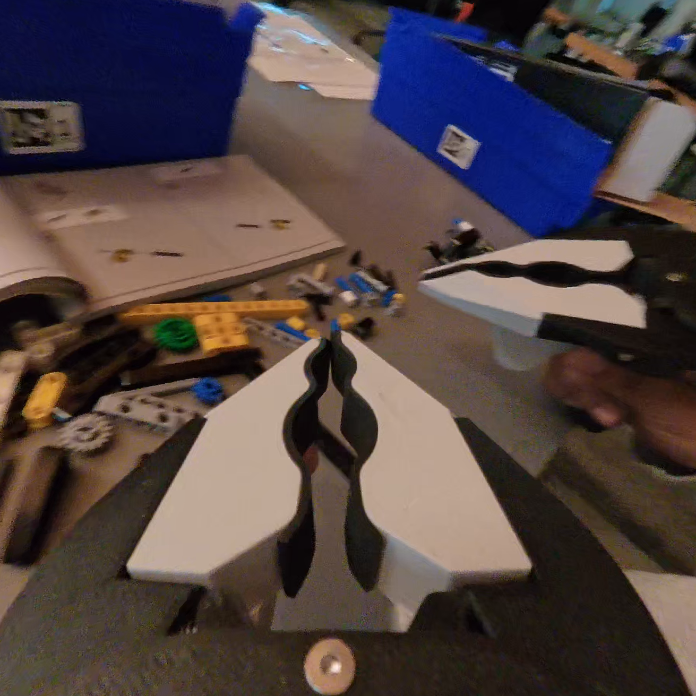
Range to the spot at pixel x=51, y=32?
The camera is 22.3cm from the spot at pixel x=51, y=32.
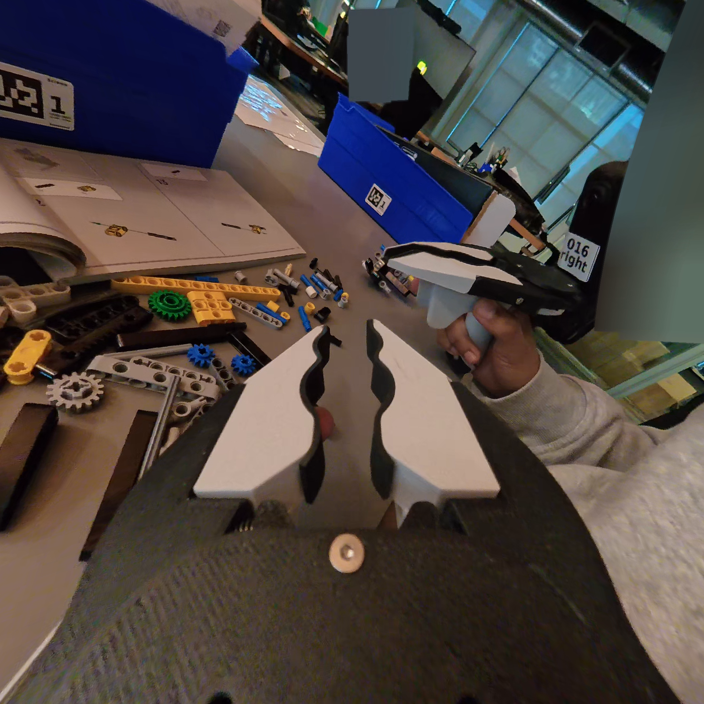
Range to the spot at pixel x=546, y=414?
The camera is 27.5cm from the spot at pixel x=546, y=414.
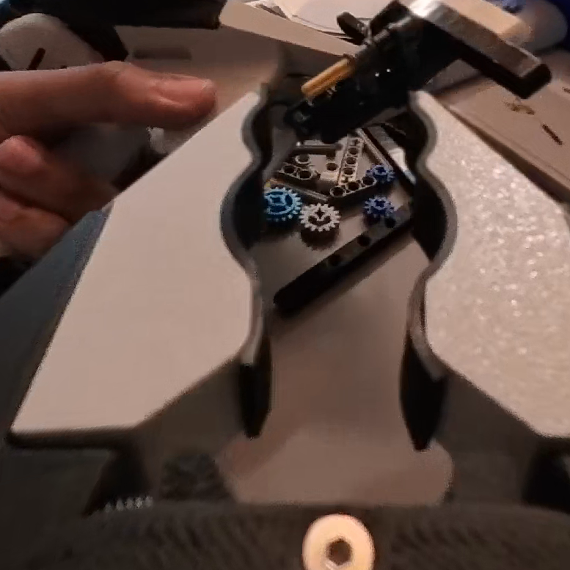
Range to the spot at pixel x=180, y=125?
The camera is 17.6cm from the spot at pixel x=180, y=125.
